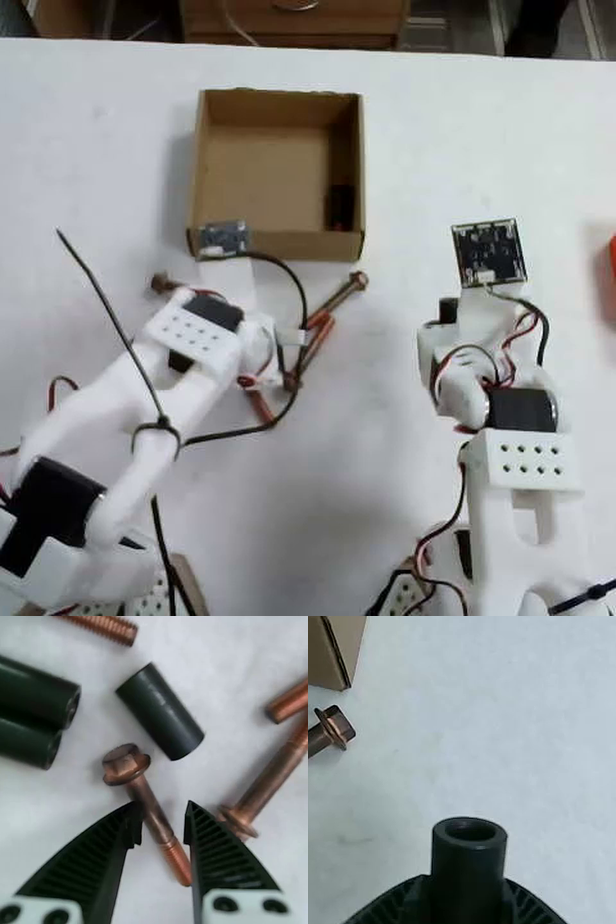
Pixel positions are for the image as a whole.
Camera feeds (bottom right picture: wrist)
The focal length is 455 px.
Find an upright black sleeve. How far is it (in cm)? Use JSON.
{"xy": [467, 857], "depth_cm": 11.6}
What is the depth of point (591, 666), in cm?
22.2
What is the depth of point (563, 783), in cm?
20.8
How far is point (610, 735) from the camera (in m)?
0.21
